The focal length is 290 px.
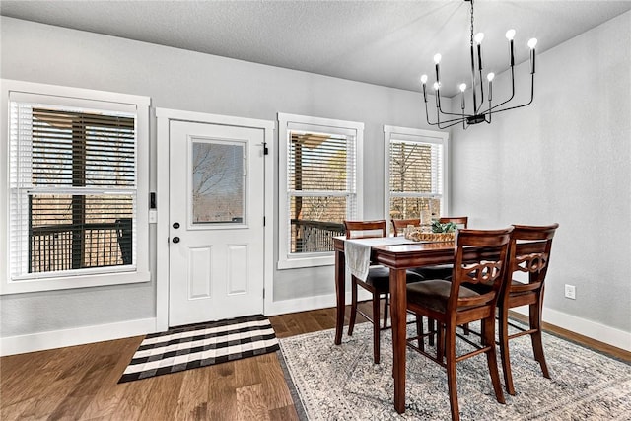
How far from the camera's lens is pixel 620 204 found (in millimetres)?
2438

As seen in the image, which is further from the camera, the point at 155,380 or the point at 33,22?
the point at 33,22

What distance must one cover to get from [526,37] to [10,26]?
4.46 meters

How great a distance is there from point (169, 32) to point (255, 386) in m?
2.98

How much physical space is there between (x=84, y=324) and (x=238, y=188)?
5.95ft

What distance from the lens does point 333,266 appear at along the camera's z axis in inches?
138

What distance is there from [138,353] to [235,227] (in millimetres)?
1348

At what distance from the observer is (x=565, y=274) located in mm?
2844

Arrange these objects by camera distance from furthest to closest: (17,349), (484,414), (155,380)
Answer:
(17,349), (155,380), (484,414)

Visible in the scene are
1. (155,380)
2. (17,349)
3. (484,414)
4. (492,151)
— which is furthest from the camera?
(492,151)

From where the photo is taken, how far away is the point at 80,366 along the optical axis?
7.21 feet

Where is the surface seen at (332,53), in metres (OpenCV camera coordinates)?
(0.18, -1.59, 2.96)

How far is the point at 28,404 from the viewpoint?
178 centimetres

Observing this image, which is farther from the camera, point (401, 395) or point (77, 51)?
point (77, 51)

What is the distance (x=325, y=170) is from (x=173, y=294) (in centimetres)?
209

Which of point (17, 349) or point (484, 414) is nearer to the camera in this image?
point (484, 414)

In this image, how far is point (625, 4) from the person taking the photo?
228cm

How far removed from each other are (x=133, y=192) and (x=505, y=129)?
4.04 metres

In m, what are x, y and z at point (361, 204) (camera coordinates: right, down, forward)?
(0.57, -0.07, 3.60)

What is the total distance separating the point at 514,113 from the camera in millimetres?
3273

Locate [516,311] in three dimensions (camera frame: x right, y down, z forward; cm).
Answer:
(225, 113, 326)

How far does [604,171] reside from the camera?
253 centimetres

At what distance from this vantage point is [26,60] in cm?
241
